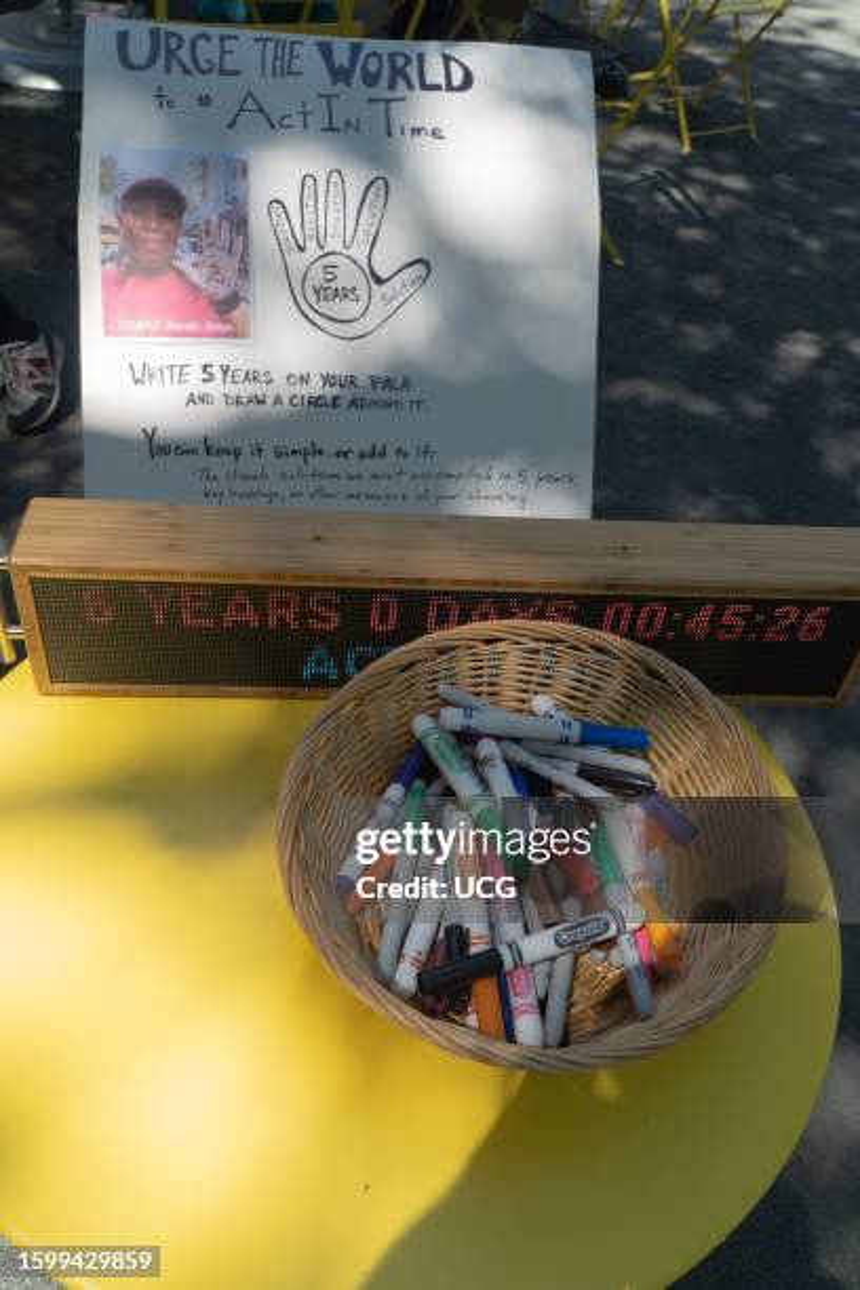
Q: Distance from the marker pen @ (475, 934) to the spot at (340, 424)? (in cm)
A: 43.8
Q: Identify whichever of the wicker basket and the crayola marker @ (534, 949) lies farther from the camera.
A: wicker basket
Q: What distance is the marker pen @ (475, 934) from the camera at? (in cm)
A: 87.9
Q: How far from the camera would you say the blue marker @ (540, 728) is? (in cm)
A: 96.0
Q: Give me the direct distance from the spot at (207, 129) to the blue marker @ (540, 728). (in cm)
A: 50.3
Q: What's the range from the camera to the spot at (473, 734)? (in cm)
A: 97.3
